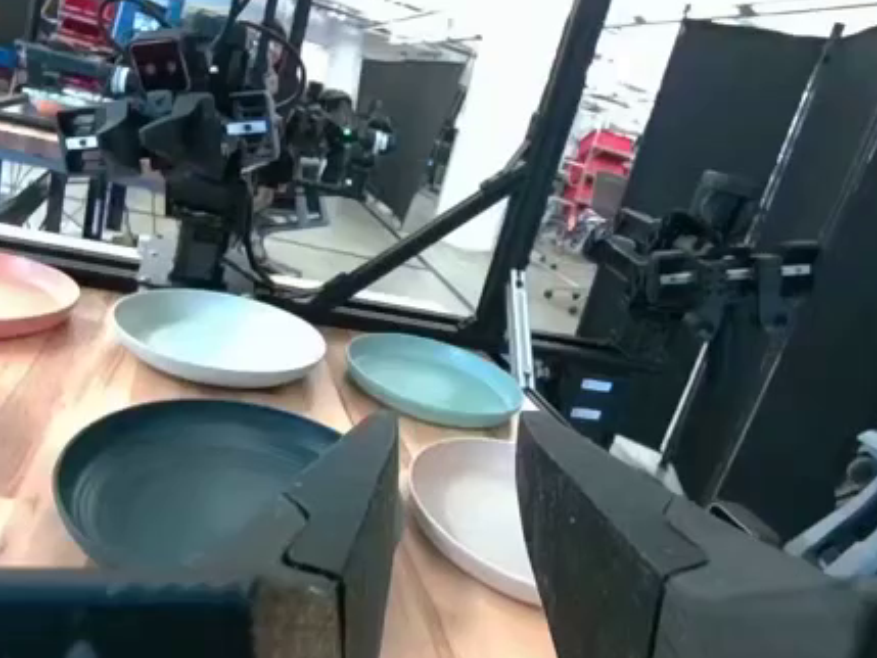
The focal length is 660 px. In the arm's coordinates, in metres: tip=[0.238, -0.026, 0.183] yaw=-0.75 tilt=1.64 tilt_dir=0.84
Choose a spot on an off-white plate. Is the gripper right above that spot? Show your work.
Off-white plate: at (463, 473)
Going straight down, the gripper lands: below the picture
Gap right in the picture: about 0.083 m
Gap up in the picture: about 0.372 m
Picture right, in the arm's axes = (cos(yaw), sin(yaw)) = (cos(-0.75), sin(-0.75)) = (0.732, -0.682)
Picture up, in the arm's axes = (-sin(yaw), cos(yaw)) = (0.682, 0.732)
Move = gap right * picture right + gap up * picture up = 0.083 * (0.732, -0.682) + 0.372 * (0.682, 0.732) = (0.314, 0.216) m
New position = tip + move = (0.238, -0.026) + (0.314, 0.216) = (0.552, 0.190) m
Length of the move = sqrt(0.314^2 + 0.216^2) = 0.381 m
Lined up (within 0.02 m)? 0.381 >= 0.02, so no
